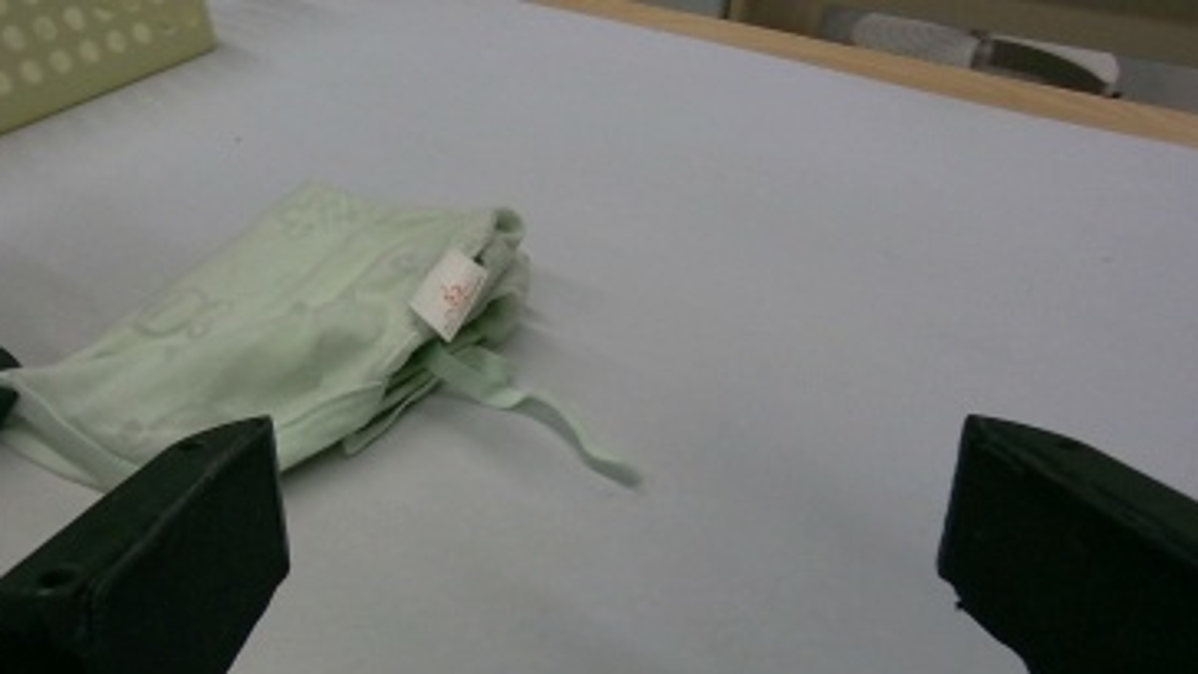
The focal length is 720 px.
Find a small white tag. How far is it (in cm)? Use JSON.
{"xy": [445, 297], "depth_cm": 20.7}
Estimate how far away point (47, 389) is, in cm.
20.2
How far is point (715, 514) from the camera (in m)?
0.181
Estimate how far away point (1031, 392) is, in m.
0.207
